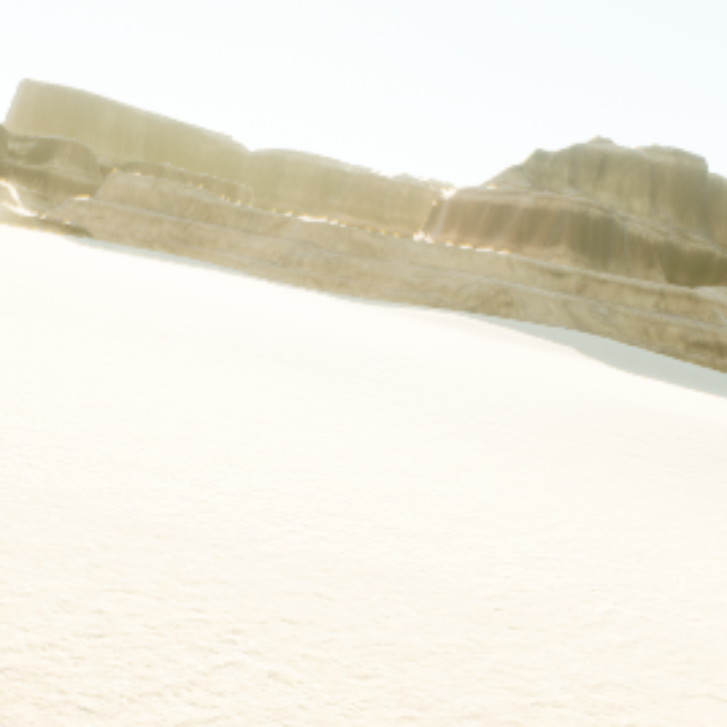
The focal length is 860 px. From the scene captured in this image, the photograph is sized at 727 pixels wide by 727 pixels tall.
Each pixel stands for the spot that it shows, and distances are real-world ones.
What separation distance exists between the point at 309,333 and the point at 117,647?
34.0m

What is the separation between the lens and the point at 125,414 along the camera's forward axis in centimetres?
1419

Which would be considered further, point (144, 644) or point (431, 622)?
point (431, 622)

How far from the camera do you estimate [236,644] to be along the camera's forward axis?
6734 mm

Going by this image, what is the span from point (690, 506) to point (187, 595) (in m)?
13.0

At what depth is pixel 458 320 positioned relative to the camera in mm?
77363

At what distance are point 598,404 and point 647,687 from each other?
96.0ft

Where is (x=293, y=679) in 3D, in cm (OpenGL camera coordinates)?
(-55, -243, -639)

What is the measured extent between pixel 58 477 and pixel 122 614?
3.70 meters

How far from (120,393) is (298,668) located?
10361 mm

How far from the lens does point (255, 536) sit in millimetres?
9520

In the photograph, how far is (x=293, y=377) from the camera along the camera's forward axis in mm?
23754

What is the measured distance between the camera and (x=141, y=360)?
20527 millimetres

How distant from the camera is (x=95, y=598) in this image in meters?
6.92

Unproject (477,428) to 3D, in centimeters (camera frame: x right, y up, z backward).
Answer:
(270, -171, -2186)

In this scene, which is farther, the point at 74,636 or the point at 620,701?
the point at 620,701

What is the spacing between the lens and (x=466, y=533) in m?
11.8

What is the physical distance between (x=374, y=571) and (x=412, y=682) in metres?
2.49

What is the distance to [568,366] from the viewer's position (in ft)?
200

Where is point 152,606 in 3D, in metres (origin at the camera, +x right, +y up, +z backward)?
(-1.81, -2.08, -7.04)

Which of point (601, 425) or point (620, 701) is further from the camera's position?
point (601, 425)

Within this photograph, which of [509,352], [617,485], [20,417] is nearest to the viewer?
[20,417]

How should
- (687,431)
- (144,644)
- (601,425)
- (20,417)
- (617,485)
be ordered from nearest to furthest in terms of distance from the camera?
1. (144,644)
2. (20,417)
3. (617,485)
4. (601,425)
5. (687,431)
